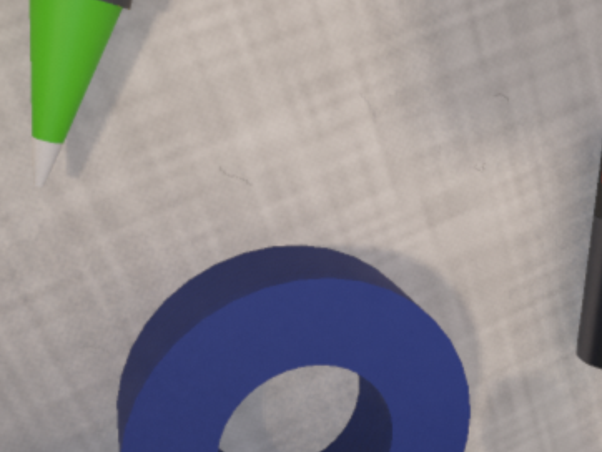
| the spot at <351, 138> depth (from camera) | 0.137 m |
| the spot at <589, 334> range from camera | 0.153 m |
| Distance (the spot at <238, 148>, the spot at <273, 102>) | 0.010 m |
| real distance the spot at <261, 186> to the spot at <589, 334> | 0.077 m |
| d(the spot at <562, 49>, the spot at <351, 138>) | 0.047 m |
| depth at the spot at <384, 180> | 0.141 m |
